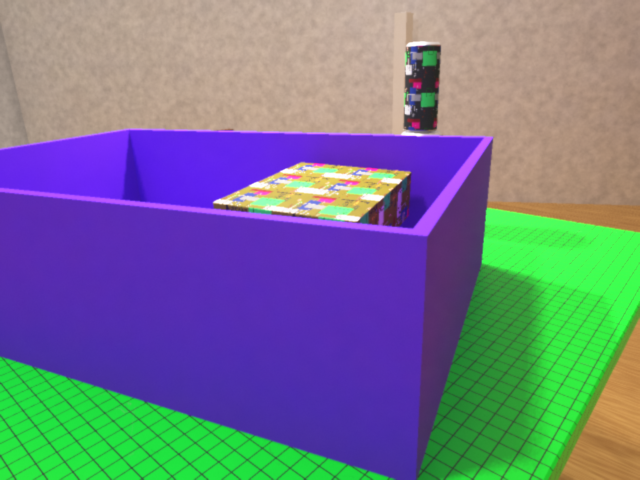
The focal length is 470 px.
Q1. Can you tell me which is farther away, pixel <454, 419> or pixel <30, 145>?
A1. pixel <30, 145>

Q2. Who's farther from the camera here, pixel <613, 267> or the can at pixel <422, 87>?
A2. can at pixel <422, 87>

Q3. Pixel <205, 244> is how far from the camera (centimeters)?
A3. 31.2

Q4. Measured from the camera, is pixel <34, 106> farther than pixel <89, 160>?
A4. yes

